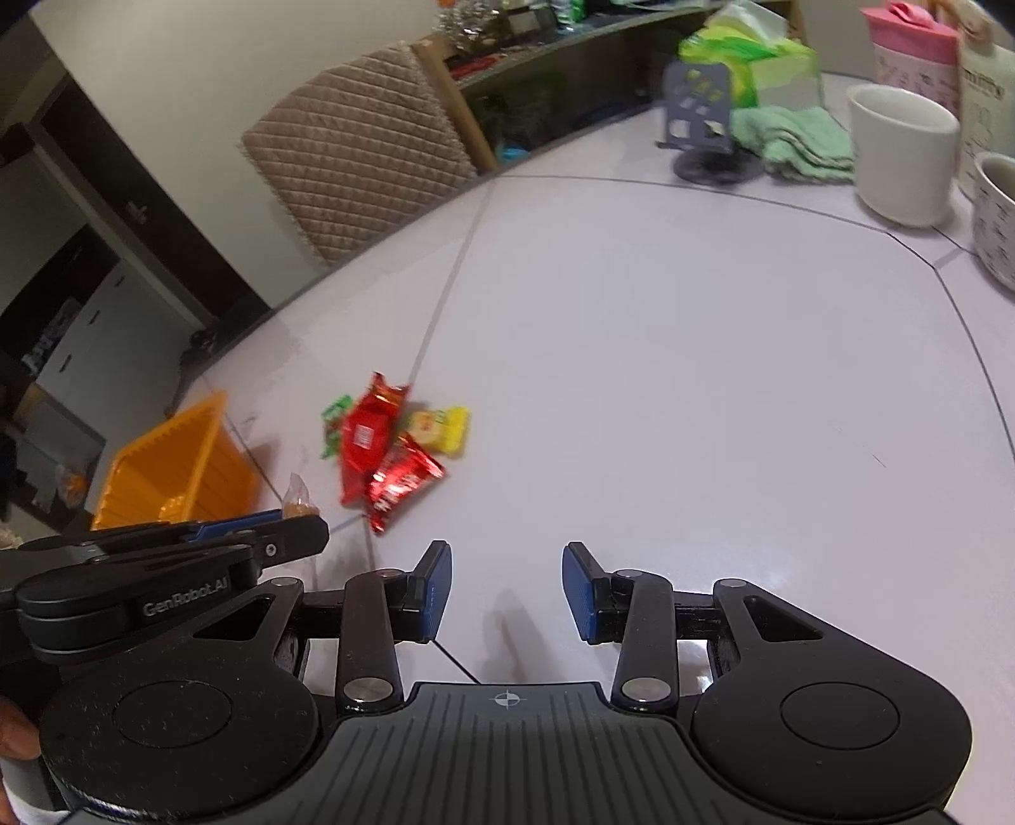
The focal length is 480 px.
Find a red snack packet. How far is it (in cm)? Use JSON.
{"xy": [406, 468], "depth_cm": 26.1}
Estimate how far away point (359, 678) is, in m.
0.058
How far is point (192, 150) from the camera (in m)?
0.871
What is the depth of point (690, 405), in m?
0.227
